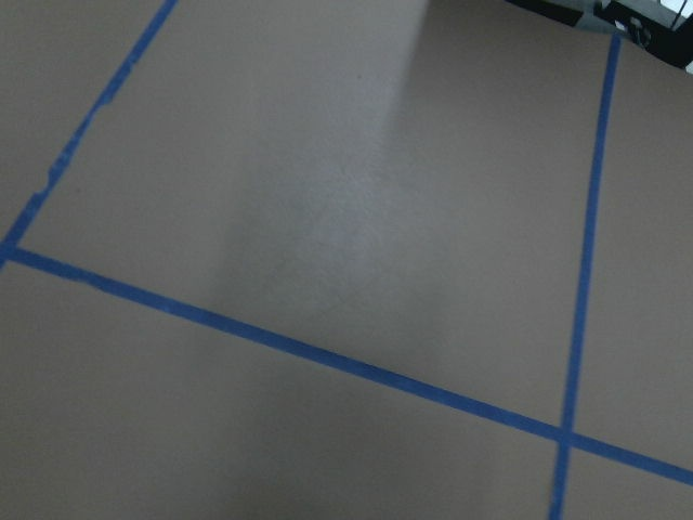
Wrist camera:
What's the distance to point (506,194) from the camera position?

Depth: 41.8 centimeters.

How do point (7,355) and point (331,16) compare, which is closer to the camera?

Should be point (7,355).

which one is more distant point (401,72) or point (286,431)

Point (401,72) is the farther one.

What's the depth of point (27,169) in this frame?

Around 35.3 centimeters.

Along the viewing direction, how far away is point (99,317)?

The depth is 32.8 centimeters.

How far would I have to move to get from point (99,317) to point (286,431) in a straight line?

Around 14.3 centimeters.

Find the distance between point (7,355) and point (331,16).

Looks like 37.0 centimeters.

